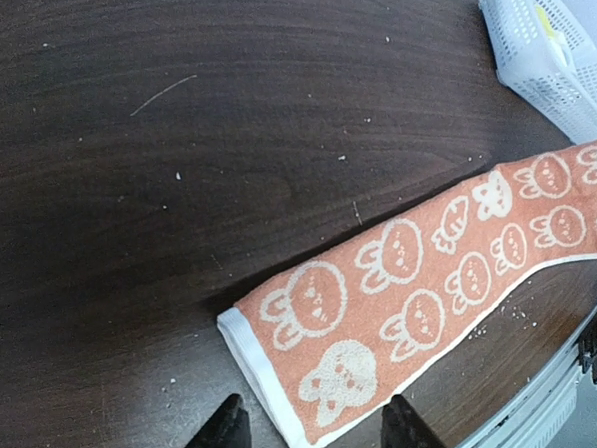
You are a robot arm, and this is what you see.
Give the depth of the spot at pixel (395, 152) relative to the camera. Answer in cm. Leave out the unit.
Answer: 27.5
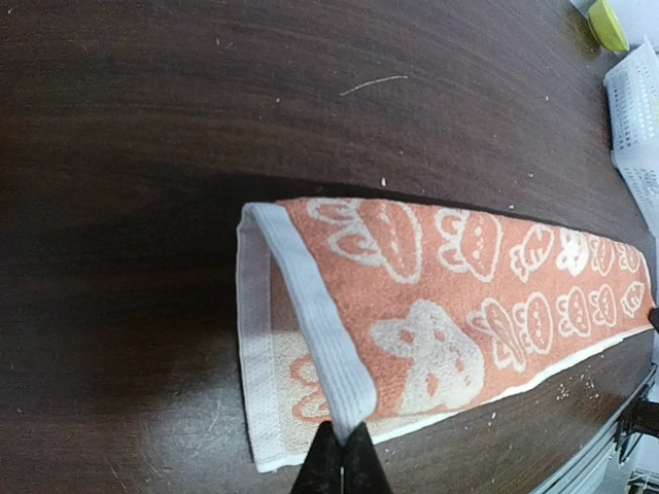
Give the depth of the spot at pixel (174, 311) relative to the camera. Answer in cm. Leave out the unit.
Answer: 13.5
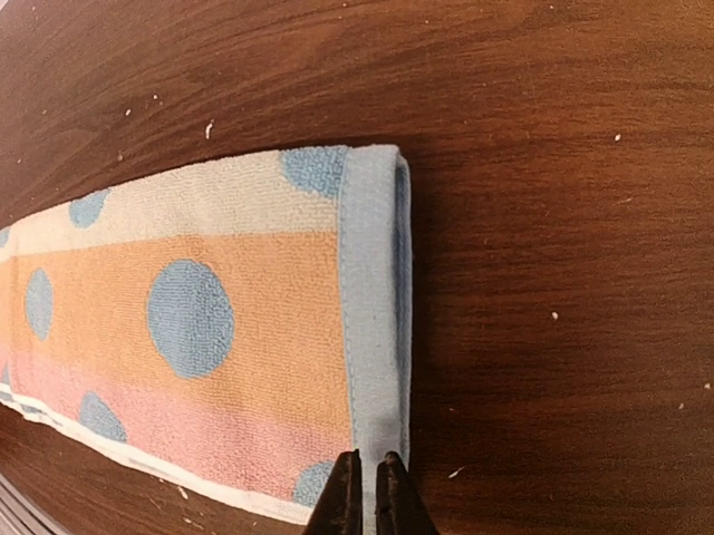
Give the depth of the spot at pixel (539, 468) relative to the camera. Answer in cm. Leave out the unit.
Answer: 9.7
